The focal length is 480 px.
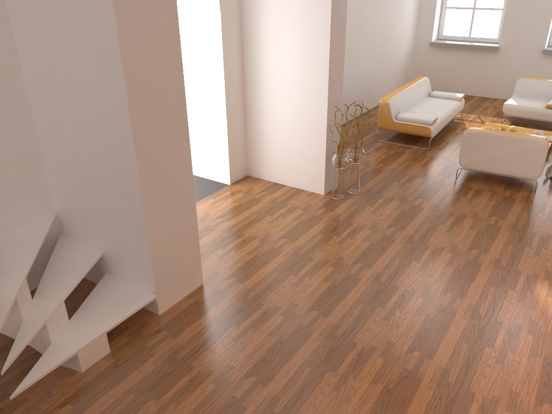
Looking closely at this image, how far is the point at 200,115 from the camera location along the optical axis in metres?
5.73

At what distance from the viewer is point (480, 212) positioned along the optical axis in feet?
16.9

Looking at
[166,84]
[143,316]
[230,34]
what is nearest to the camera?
[166,84]

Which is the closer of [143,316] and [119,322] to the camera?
[119,322]

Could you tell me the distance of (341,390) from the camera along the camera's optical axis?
9.80 ft

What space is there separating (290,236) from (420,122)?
3.27 metres

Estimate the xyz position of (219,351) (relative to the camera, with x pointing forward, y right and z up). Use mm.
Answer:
(3306, -390, -997)

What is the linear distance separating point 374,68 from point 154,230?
6.52 m

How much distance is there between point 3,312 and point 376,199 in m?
3.89

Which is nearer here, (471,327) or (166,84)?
(166,84)

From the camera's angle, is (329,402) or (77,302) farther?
(77,302)

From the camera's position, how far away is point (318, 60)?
4.97 meters

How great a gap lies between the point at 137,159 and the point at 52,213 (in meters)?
1.31

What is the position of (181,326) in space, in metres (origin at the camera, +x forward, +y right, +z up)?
(3.54, -0.70, -0.88)

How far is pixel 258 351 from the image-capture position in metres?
3.30

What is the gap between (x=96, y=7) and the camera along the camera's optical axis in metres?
2.77

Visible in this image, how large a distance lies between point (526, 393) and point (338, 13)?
375cm

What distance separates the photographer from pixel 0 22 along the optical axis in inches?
128

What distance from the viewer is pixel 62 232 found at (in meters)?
4.03

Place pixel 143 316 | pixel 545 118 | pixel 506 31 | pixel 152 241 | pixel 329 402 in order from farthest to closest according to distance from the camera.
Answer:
pixel 506 31 → pixel 545 118 → pixel 143 316 → pixel 152 241 → pixel 329 402

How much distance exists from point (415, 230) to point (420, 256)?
491 mm

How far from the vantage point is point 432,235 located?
4715mm

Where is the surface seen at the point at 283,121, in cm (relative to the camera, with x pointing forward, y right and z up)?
(552, 8, 99)
